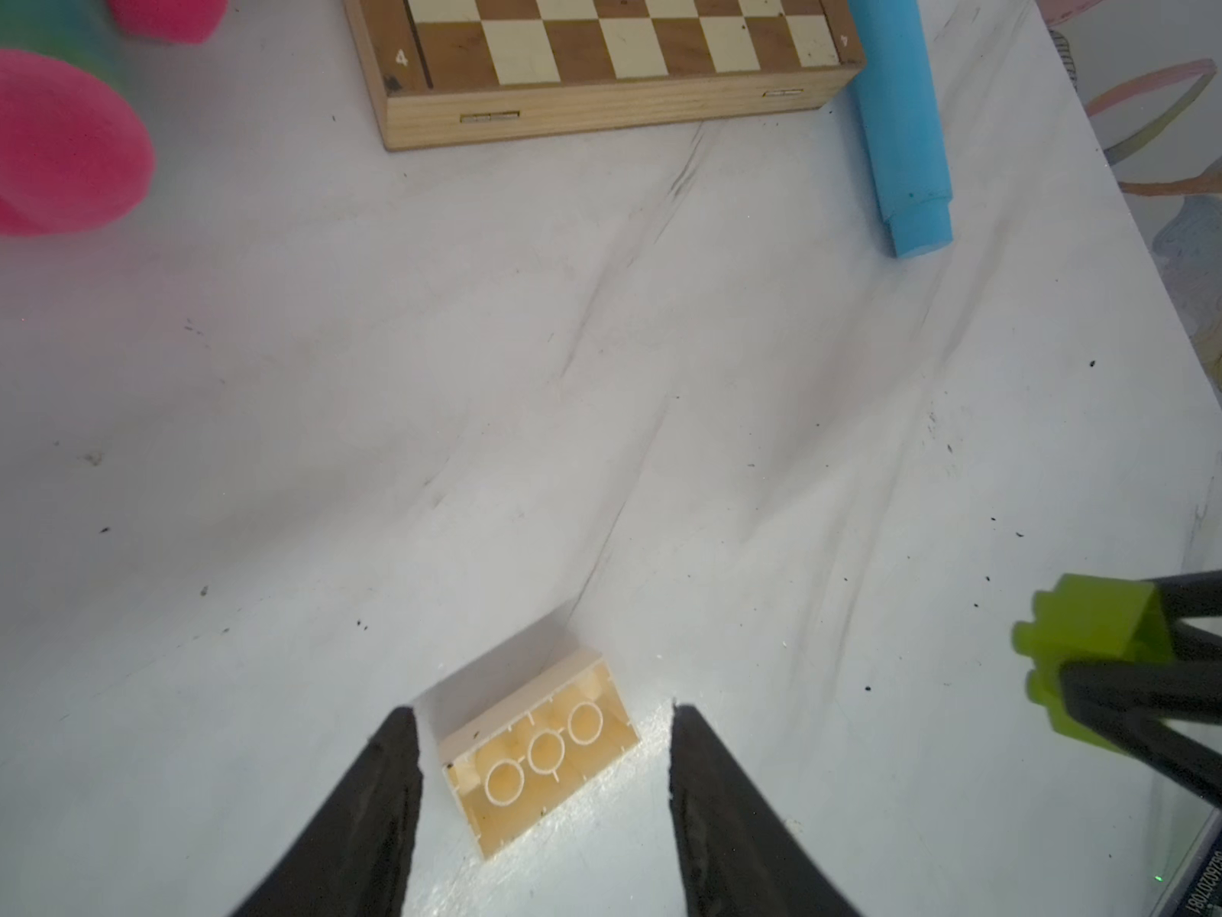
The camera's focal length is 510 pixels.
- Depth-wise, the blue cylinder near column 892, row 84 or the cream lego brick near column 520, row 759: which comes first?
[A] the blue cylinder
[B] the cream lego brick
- B
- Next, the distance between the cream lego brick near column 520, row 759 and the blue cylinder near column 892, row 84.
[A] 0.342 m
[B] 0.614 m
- A
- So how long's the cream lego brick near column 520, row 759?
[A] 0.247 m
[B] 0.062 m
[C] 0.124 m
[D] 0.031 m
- B
